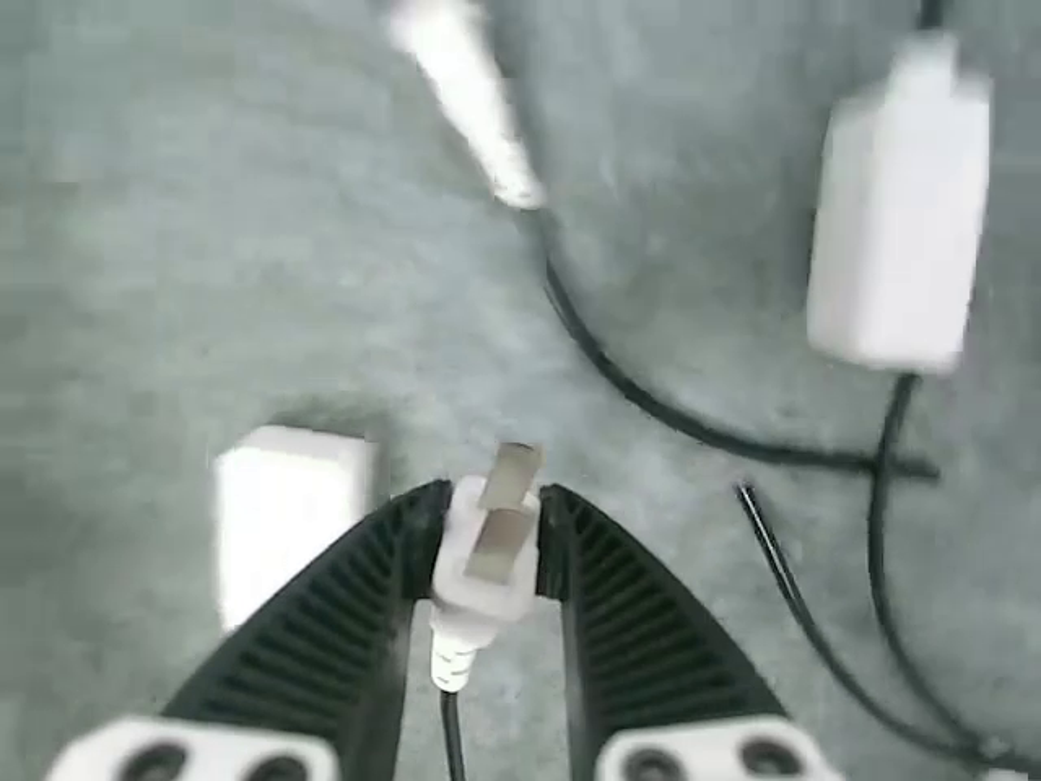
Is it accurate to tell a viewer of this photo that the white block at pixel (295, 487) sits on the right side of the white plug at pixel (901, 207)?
No
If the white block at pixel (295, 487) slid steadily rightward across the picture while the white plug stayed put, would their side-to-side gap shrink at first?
Yes
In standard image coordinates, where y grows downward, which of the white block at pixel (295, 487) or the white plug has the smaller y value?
The white plug
